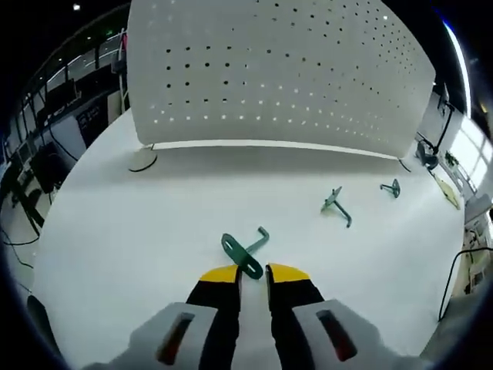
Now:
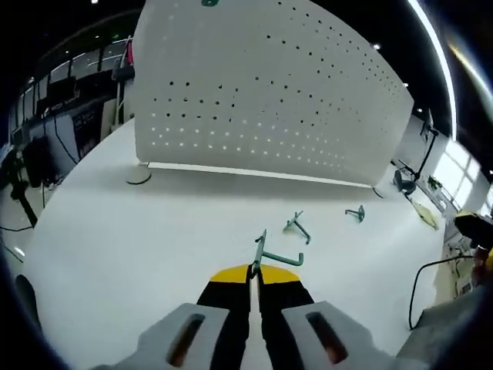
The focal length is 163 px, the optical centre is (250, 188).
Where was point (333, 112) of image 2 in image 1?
[360, 74]
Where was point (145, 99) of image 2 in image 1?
[140, 74]
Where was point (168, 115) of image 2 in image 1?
[169, 86]
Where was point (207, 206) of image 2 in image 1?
[226, 187]
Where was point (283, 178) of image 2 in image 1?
[309, 149]
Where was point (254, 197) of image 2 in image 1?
[281, 173]
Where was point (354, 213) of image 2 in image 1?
[388, 188]
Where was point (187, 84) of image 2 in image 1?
[187, 49]
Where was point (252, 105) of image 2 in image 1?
[269, 66]
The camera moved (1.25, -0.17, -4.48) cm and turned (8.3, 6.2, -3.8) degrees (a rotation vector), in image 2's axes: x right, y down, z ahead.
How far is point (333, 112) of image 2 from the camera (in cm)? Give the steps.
Match in image 1: (360, 74)
Lens distortion: too large to triangulate
Depth by eye ≈ 27.4 cm
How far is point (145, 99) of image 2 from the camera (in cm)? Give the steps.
Match in image 1: (140, 74)
Lens distortion: too large to triangulate
Depth by eye ≈ 19.2 cm
